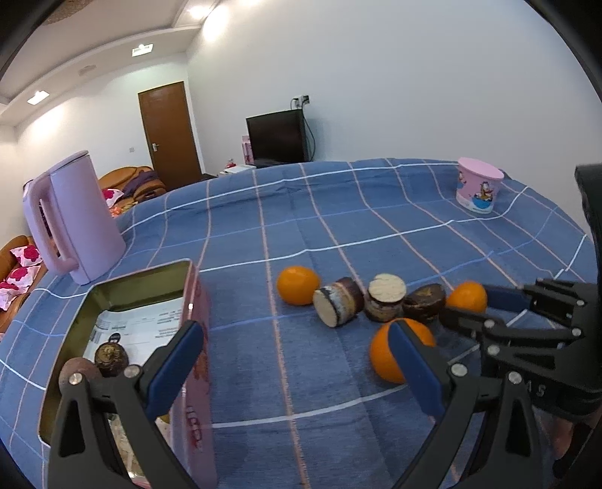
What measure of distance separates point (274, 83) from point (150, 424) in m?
2.185

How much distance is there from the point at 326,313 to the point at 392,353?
0.278 ft

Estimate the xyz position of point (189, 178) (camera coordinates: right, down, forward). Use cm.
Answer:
(-198.1, -150.0, 385.7)

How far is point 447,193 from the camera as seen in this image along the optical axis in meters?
0.389

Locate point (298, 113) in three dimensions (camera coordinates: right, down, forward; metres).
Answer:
(0.026, -0.996, 1.365)

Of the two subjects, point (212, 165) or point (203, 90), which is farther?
point (212, 165)

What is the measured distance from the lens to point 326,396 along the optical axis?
0.134 metres

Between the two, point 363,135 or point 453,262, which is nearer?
point 453,262

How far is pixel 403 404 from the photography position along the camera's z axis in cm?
11.9

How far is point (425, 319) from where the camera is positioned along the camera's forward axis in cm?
16.1

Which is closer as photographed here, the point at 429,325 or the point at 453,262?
the point at 429,325

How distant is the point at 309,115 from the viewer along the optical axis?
1.484m

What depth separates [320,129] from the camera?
4.863ft

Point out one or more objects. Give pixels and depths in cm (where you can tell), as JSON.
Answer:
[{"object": "lilac kettle", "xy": [75, 222]}, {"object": "pink tin box", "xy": [198, 401], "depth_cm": 11.8}, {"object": "dark fruit", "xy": [111, 357], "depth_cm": 14.1}]

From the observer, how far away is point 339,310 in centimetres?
16.9

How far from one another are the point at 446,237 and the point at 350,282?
0.192m

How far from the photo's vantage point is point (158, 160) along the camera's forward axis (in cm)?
330.6

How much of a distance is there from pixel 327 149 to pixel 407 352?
1666mm
